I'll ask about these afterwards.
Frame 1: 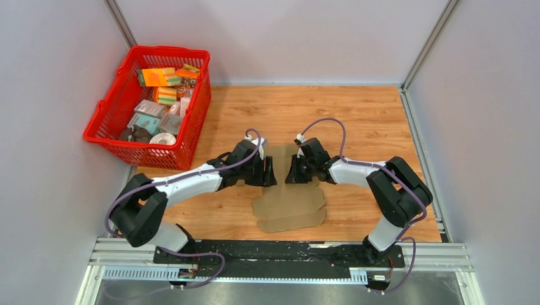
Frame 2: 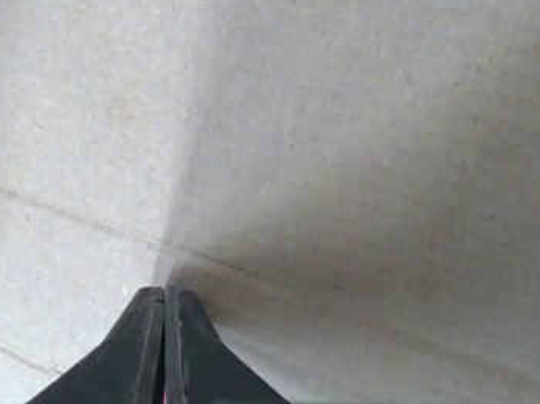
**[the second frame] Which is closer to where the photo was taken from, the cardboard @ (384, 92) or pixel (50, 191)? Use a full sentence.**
Comparing how far the cardboard @ (384, 92) and pixel (50, 191) are from the camera, the nearer is the cardboard @ (384, 92).

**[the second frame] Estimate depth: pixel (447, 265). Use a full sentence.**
The camera is separated from pixel (447, 265) by 0.119 m.

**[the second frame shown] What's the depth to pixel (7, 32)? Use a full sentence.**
Looking through the camera, pixel (7, 32) is about 0.139 m away.

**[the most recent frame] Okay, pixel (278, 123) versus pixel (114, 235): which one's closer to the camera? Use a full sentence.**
Of the two, pixel (278, 123) and pixel (114, 235), the one nearest the camera is pixel (278, 123).

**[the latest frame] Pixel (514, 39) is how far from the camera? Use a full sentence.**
The z-distance from the camera to pixel (514, 39) is 0.102 m.

